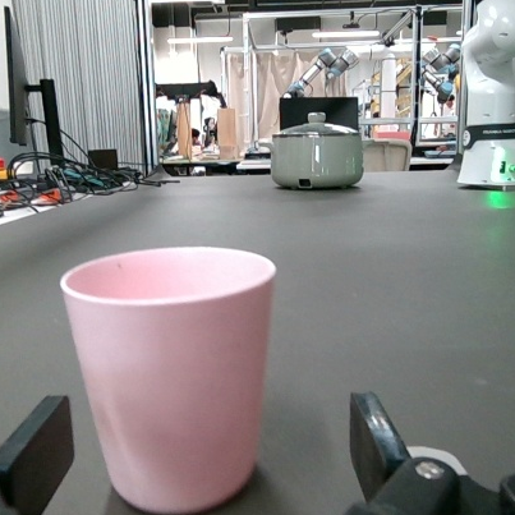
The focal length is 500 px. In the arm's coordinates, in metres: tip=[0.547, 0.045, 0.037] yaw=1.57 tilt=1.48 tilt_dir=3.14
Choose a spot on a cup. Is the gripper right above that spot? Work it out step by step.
Cup: pixel (169, 372)
Where the gripper would land: (214, 428)
Error right in the image ≈ -0.013 m
Error up in the image ≈ -0.008 m (measured in the arm's xy plane; from this camera angle, the point appears above the landing spot)
Image right, in the arm's axes = (cos(yaw), sin(yaw)) = (cos(1.57), sin(1.57)) = (0.001, 1.000)
Image up, in the arm's axes = (-sin(yaw), cos(yaw)) = (-1.000, 0.001)
Move = error right × image right + error up × image up = -0.013 × (0.001, 1.000) + (-0.008) × (-1.000, 0.001) = (0.008, -0.013) m
New position = tip + move = (0.547, 0.045) + (0.008, -0.013) = (0.555, 0.032) m
Length of the move = √(0.008² + (-0.013)²) = 0.015 m
Lined up (within 0.02 m)? 0.015 < 0.02, so yes
